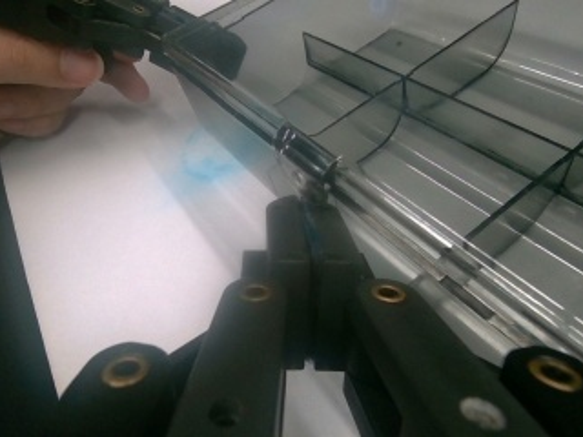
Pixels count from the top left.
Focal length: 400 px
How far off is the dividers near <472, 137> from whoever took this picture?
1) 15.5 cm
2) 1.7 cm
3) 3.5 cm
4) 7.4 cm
1
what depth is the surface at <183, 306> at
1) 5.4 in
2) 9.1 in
1
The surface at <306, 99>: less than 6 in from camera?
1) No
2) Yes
1
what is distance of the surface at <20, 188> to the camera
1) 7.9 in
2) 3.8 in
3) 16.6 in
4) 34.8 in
1
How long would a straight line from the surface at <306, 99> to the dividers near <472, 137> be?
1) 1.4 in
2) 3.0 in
2
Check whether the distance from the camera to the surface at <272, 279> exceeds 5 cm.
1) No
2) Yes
2
